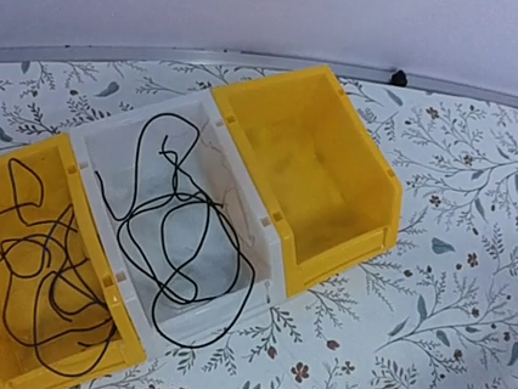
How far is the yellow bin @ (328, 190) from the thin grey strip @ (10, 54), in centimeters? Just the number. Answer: 40.1
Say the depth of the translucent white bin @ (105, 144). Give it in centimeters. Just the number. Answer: 31.3
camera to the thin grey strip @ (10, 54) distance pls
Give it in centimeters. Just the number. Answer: 39.7
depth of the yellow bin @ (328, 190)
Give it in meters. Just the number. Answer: 0.415
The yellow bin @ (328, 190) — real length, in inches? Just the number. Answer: 7.1
